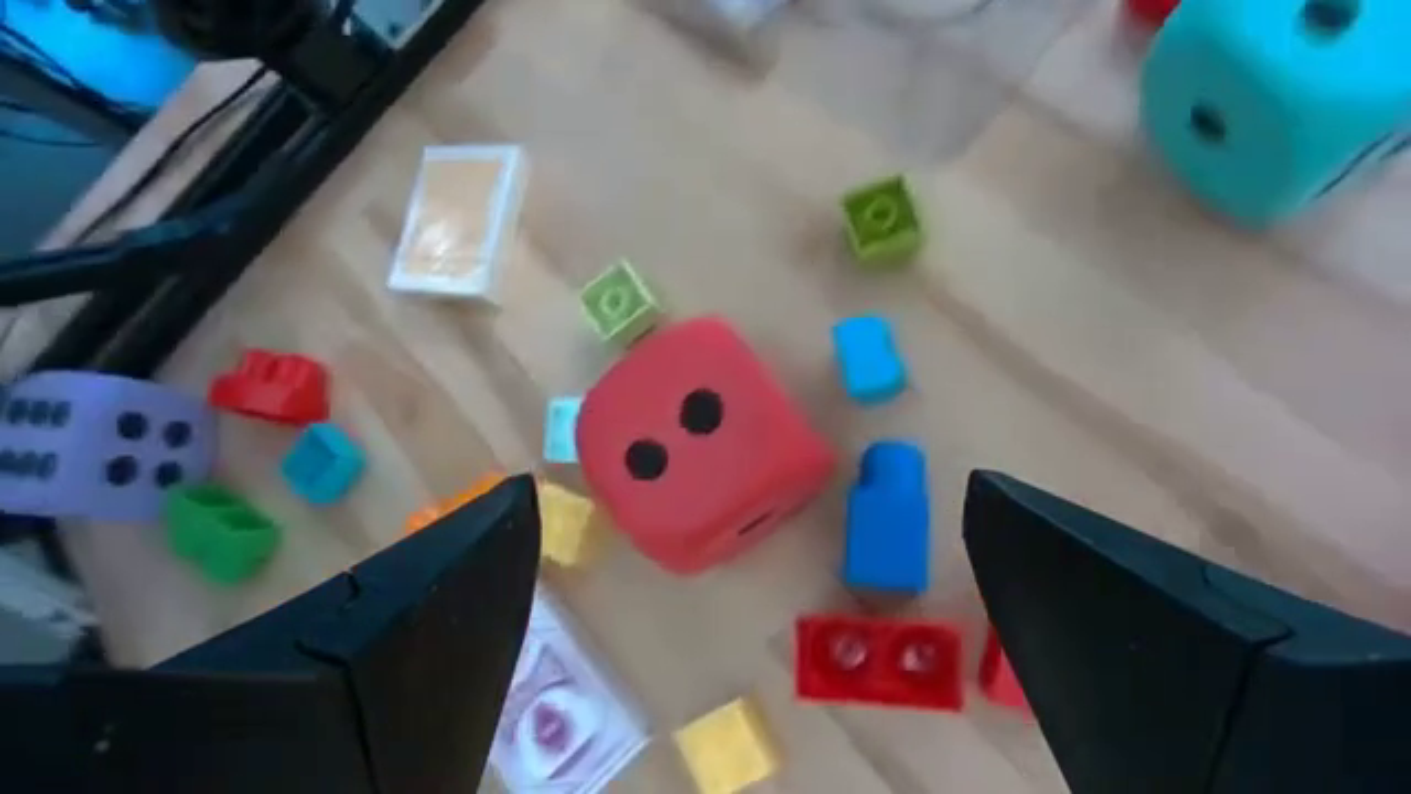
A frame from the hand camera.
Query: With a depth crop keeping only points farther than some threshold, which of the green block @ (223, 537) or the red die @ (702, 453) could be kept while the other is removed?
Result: the green block
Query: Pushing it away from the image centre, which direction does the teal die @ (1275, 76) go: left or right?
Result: right
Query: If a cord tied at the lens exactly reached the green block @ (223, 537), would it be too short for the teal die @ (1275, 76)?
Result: no
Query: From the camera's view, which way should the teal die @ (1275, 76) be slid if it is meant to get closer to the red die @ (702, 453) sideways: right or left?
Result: left
